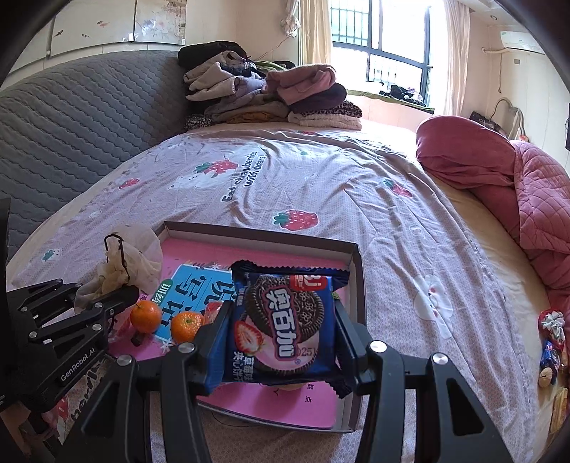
Q1. What's the extra depth of pixel <395, 155> beyond pixel <129, 239>? A rough figure will do. Reply in plain English.
A1. 39 cm more distance.

Q2. What's the extra depth of pixel <170, 150> beyond pixel <341, 164>? A rough figure will do. Reply in plain English.
A2. 13 cm more distance.

Q3. What's the extra depth of pixel <464, 187> beyond pixel <210, 427>? A rough figure will do. Reply in plain English.
A3. 35 cm more distance.

Q4. What is the true 3D distance from pixel <341, 164> to pixel <129, 239>? A rough figure will do. Reply in plain English.
A4. Looks like 51 cm.

Q5. Quick one: depth of pixel <377, 116>? A rough figure will do. Reply in plain English.
A5. Pixel <377, 116> sits about 210 cm away.

Q6. how far apart pixel <170, 150> and pixel <395, 155>
A rough figure will do. Reply in plain English.
A6. Around 75 cm, point to point.

